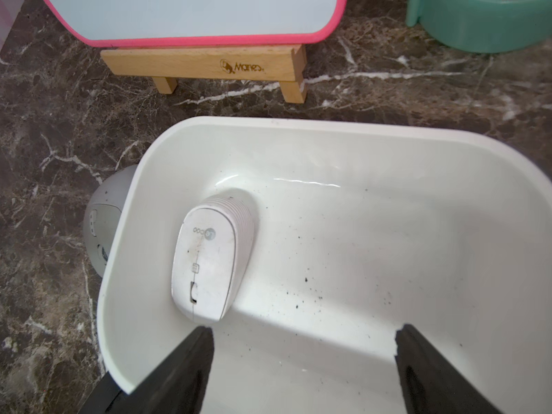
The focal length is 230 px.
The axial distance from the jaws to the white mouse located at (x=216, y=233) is 3.5 in.
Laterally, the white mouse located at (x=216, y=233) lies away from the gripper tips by 2.6 in to the left.
